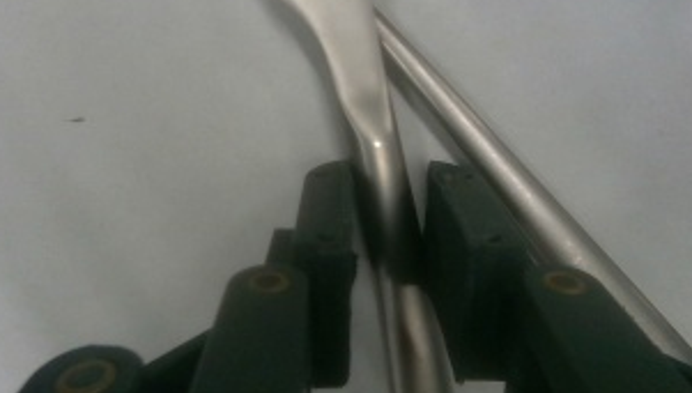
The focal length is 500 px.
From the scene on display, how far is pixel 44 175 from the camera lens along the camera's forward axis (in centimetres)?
11.1

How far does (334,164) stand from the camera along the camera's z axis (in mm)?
97

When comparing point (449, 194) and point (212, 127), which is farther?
point (212, 127)

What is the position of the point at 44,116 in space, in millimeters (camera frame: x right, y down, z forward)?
(-67, -18, 110)

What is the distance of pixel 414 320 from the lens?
9.3 cm

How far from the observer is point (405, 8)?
0.107 metres

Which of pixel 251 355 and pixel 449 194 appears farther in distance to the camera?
pixel 449 194

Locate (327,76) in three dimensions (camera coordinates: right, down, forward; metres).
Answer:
(-0.004, -0.025, 0.105)

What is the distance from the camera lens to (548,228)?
0.102 meters

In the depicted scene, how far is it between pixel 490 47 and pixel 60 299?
0.111 meters

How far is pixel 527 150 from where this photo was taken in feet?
0.358

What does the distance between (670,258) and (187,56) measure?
0.379ft

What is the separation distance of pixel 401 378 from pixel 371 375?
1.8 centimetres

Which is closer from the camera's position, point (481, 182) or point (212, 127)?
point (481, 182)

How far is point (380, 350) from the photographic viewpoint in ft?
0.345

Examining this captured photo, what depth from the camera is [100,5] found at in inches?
4.23

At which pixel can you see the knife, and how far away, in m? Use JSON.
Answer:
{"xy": [380, 203], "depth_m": 0.092}

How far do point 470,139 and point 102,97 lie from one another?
0.080 meters
